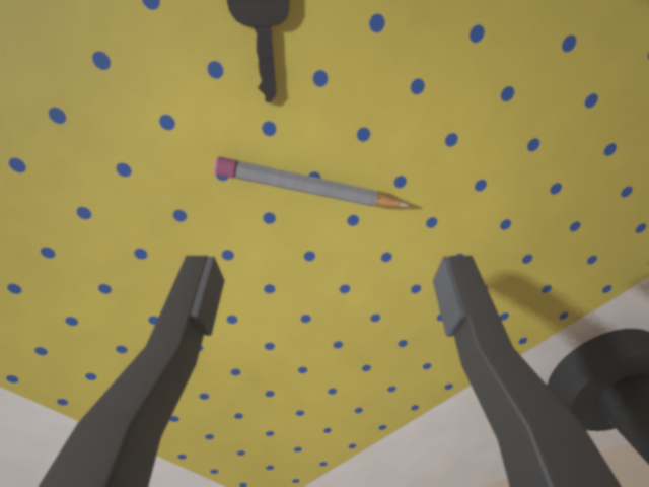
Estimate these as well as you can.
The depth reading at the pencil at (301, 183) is 15 cm.
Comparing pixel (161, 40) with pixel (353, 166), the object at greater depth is pixel (353, 166).
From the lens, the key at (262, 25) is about 13 cm away.
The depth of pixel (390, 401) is 25 cm.
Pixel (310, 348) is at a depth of 21 cm.
